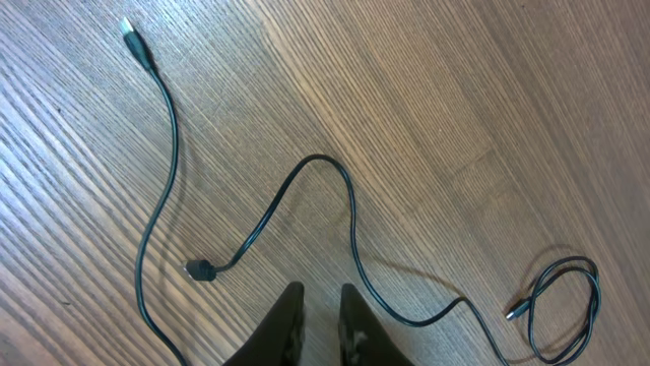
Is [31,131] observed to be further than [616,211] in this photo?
No

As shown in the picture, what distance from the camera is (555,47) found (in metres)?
0.256

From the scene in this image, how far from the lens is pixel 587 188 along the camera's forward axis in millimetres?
285

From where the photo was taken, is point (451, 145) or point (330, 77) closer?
point (330, 77)

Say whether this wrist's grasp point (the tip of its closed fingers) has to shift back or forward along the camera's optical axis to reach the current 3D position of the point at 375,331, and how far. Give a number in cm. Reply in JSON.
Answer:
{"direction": "back", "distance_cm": 3.0}

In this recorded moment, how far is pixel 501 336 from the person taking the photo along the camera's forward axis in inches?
11.36

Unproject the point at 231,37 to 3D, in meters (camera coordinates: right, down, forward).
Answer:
(-0.059, -0.091, 0.203)

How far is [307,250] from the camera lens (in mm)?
236

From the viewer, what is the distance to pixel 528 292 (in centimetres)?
28.8

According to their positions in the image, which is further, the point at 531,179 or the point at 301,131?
the point at 531,179

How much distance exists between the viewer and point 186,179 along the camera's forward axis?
210 mm

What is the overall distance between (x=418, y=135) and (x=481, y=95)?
0.195ft

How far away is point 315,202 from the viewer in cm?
23.2

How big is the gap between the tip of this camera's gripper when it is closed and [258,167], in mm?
139

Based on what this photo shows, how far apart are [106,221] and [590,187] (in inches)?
14.88

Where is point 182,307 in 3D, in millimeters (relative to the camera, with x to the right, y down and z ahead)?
(-97, 84, 222)

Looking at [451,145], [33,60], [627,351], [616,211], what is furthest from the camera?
[627,351]

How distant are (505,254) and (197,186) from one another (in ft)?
0.817

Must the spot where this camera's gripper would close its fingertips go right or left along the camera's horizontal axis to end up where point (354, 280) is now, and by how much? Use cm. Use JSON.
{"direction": "right", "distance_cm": 2.3}

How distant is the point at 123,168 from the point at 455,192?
232mm

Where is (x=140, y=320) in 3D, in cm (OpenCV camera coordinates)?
(-12.3, 9.1, 21.8)

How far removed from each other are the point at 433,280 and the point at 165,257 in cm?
19.9

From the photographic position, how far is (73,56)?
0.186 metres

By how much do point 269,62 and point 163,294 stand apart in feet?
0.550

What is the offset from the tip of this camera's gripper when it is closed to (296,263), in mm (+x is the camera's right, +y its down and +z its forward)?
(-20, 23, 140)

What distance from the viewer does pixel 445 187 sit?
9.95 inches

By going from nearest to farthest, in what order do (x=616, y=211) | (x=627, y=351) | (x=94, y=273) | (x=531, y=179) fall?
(x=94, y=273), (x=531, y=179), (x=616, y=211), (x=627, y=351)
